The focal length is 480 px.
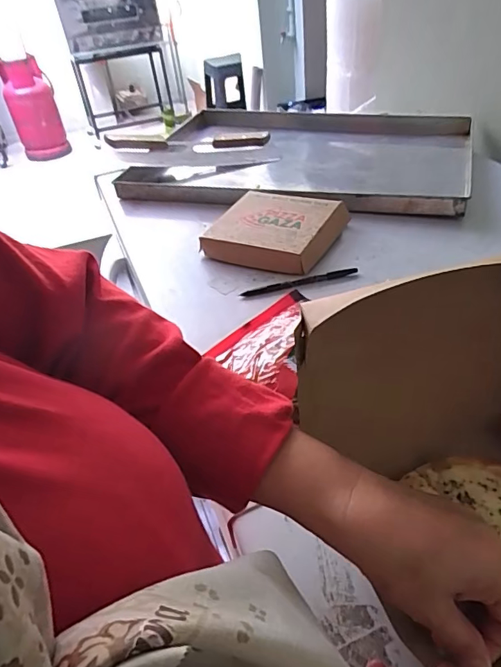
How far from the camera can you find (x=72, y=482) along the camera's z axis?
0.600 ft

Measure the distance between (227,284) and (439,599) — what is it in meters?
0.472

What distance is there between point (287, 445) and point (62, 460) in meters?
0.119

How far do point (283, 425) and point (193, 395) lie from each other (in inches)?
2.13

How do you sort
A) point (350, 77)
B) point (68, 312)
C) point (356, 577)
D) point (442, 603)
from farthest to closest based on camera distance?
point (350, 77)
point (356, 577)
point (68, 312)
point (442, 603)

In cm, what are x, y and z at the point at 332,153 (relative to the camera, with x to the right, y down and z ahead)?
(18.4, -39.8, 107.2)

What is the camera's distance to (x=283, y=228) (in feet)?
2.177

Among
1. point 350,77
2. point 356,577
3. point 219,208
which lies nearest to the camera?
point 356,577

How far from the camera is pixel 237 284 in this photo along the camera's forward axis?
63.1 centimetres

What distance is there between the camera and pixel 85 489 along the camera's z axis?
18.5 centimetres

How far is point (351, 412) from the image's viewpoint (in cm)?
45.1

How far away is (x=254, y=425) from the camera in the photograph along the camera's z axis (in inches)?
10.45

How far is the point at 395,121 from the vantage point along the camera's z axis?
3.367 feet

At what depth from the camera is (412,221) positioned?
0.724 metres

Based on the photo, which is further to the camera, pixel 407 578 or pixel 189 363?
pixel 189 363

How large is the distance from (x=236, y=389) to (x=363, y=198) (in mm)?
540

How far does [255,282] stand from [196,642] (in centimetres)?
50.6

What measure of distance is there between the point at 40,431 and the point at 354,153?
1.018 m

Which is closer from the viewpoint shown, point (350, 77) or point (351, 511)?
point (351, 511)

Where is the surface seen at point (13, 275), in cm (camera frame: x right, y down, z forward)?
(-12.0, -2.9, 25.3)

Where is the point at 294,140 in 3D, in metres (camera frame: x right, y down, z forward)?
(0.101, -0.429, 1.085)

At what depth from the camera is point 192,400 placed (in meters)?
0.274

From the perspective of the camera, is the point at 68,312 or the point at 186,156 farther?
the point at 186,156
